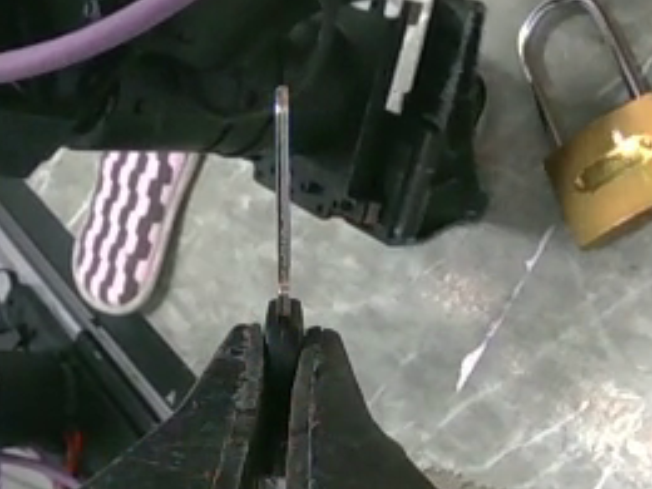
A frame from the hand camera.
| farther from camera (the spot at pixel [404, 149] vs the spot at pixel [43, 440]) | The spot at pixel [43, 440]. |
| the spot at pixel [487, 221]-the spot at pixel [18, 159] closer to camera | The spot at pixel [18, 159]. |
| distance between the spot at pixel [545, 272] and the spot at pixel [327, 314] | 130 millimetres. |
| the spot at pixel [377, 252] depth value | 504 millimetres. |
